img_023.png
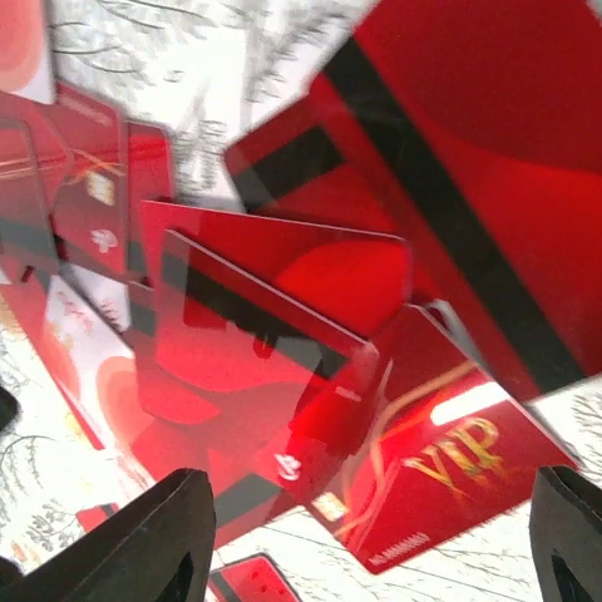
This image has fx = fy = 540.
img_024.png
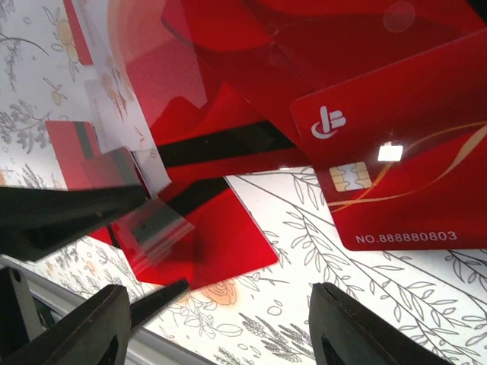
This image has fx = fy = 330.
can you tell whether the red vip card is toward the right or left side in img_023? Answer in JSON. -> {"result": "right"}
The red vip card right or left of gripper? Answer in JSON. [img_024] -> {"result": "right"}
